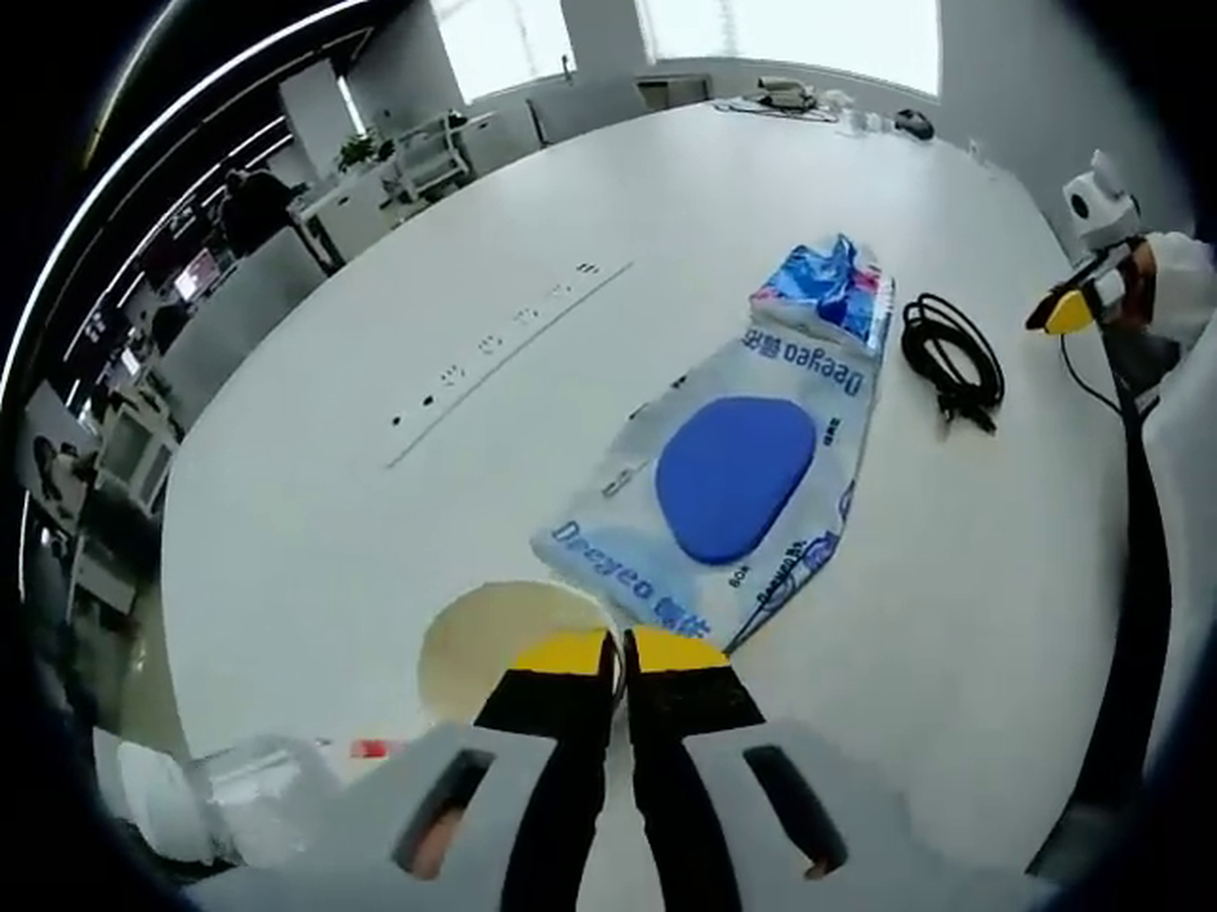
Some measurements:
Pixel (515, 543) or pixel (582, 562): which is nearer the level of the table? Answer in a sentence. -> It's pixel (515, 543).
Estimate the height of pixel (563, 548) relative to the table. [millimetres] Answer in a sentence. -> It's 24 mm up.
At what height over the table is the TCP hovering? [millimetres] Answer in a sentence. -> The tips are 70 mm up.
